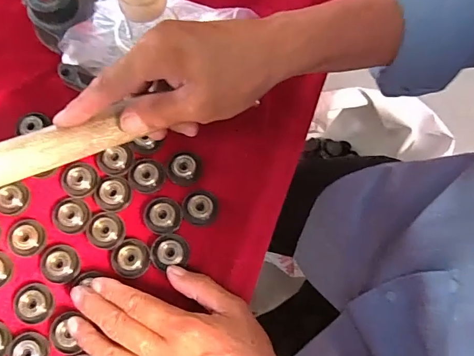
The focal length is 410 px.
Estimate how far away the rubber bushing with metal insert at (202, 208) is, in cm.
35.8
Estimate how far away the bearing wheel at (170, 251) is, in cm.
34.6
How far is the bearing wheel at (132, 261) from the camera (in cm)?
34.5
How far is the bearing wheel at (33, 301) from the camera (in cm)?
33.7
